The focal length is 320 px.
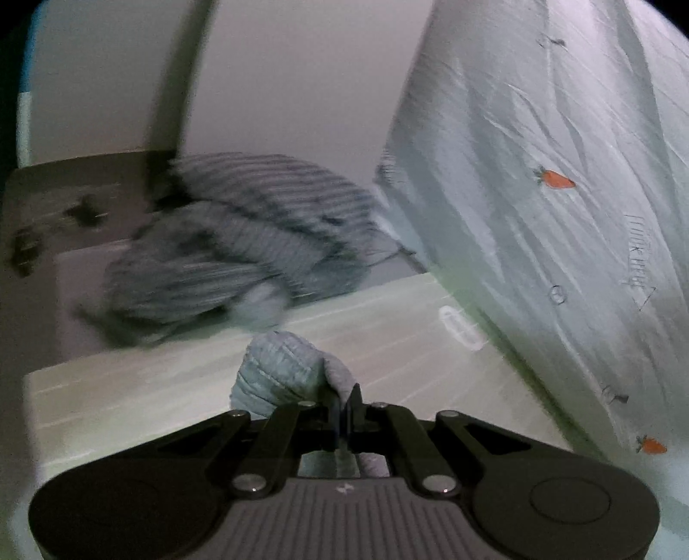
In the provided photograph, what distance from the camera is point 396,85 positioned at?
1.523 ft

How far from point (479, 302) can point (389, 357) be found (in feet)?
0.745

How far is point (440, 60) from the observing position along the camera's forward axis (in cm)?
41.4

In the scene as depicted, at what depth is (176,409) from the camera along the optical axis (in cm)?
25.1

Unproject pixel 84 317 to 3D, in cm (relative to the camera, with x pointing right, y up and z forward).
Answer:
(-28.0, -0.6, 25.6)

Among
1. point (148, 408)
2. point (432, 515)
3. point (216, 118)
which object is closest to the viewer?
point (432, 515)

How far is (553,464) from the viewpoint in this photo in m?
0.057

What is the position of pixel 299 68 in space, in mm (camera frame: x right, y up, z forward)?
(-66, 351, 357)

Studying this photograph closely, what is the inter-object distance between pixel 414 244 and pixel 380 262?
0.326 ft

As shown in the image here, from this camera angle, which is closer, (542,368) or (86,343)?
(86,343)

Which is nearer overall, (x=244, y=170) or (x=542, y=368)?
(x=244, y=170)

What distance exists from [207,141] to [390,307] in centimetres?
35.9

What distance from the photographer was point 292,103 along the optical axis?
39.1cm

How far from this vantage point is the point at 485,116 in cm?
40.4

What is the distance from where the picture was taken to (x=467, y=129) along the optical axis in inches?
17.04

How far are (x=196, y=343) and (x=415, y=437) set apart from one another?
287mm

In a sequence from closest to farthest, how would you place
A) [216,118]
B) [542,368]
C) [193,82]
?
[193,82] → [216,118] → [542,368]

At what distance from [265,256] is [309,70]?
30.5 cm

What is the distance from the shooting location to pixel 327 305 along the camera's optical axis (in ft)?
1.398

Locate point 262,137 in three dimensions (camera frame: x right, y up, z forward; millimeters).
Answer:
(-120, 254, 404)

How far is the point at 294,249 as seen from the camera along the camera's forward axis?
1.117 ft

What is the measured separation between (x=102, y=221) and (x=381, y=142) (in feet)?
1.617

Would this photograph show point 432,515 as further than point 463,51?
No
